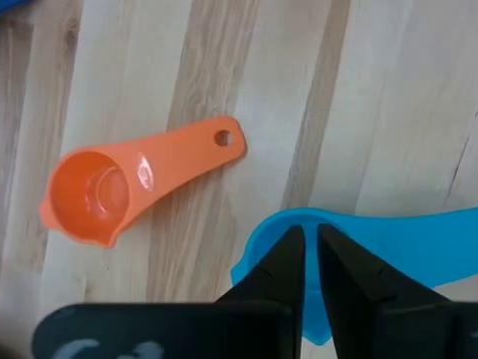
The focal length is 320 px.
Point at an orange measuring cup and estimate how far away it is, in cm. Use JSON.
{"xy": [111, 179], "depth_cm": 22.7}
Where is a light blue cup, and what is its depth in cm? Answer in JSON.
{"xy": [433, 245], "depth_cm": 16.1}
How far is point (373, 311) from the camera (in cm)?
5.7
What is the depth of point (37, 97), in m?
0.26
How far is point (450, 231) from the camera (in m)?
0.16
